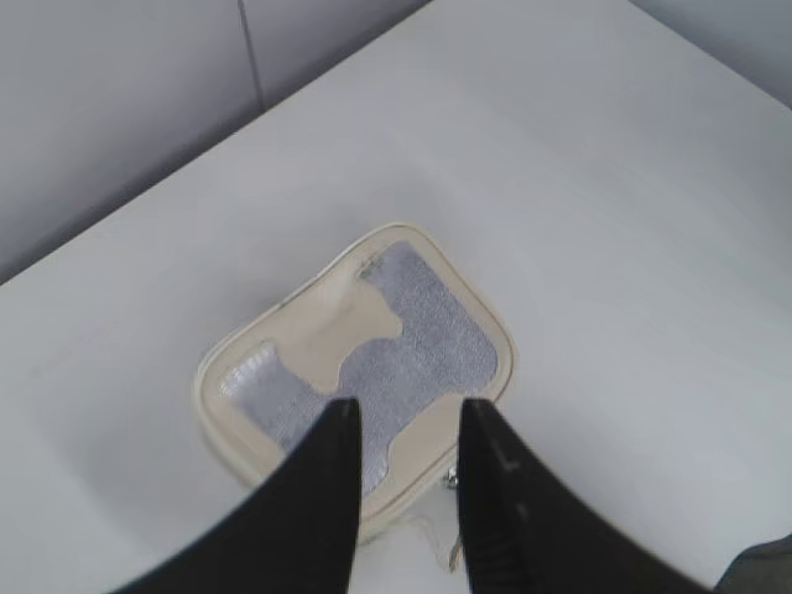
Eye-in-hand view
Q1. What lateral correction lines the TCP up with the bag at (359, 322)?
A1. 26 millimeters to the left

Q2. In the direction the gripper is pointing, how far off is the bag at (359, 322)?
A2. Around 234 millimeters

